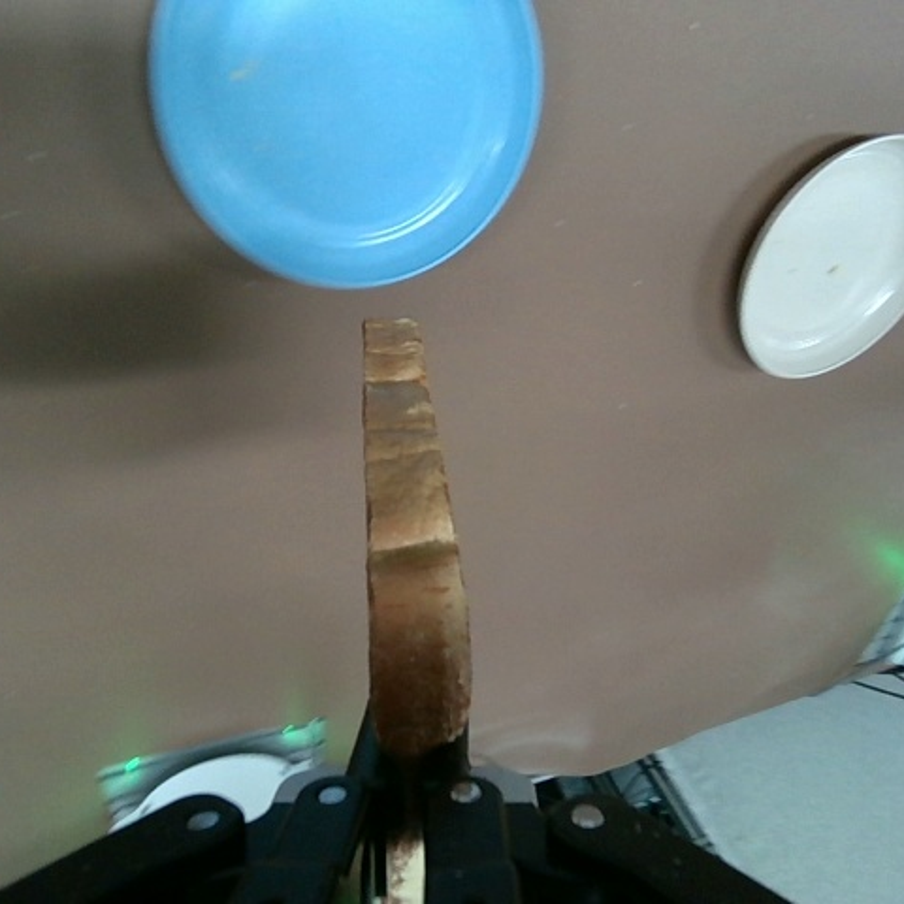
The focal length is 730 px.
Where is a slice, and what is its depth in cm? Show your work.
Location: (417, 565)
Edge pixels: (367, 540), (455, 538)
Size in the image = √((455 − 367)² + (540 − 538)²) = 88 px
True size ≈ 1.4 cm
Depth = focal length × true size ÷ size in the image = 730 × 1.4 ÷ 88 = 11.6 cm
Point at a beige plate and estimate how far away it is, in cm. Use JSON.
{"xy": [848, 255], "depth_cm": 58.7}
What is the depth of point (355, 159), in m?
0.402
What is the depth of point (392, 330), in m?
0.172
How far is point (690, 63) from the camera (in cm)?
45.1
